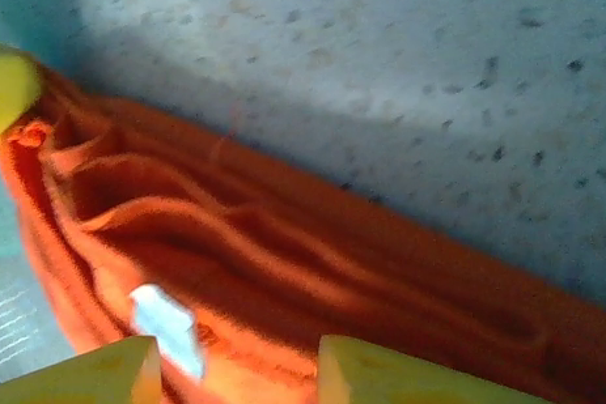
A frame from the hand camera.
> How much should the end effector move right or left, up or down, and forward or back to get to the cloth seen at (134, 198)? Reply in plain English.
3 centimetres to the left, 0 centimetres up and 6 centimetres forward, relative to the hand.
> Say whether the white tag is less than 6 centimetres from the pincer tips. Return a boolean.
true
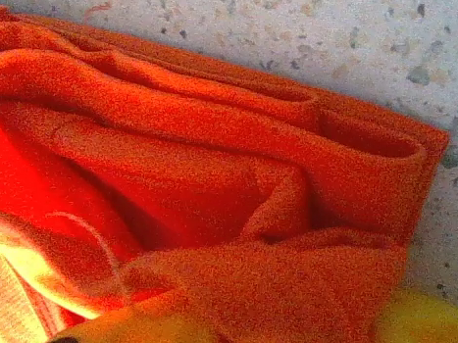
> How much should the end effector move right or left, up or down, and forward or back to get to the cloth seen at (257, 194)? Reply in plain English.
1 centimetre to the left, 3 centimetres up and 0 centimetres forward, relative to the hand.
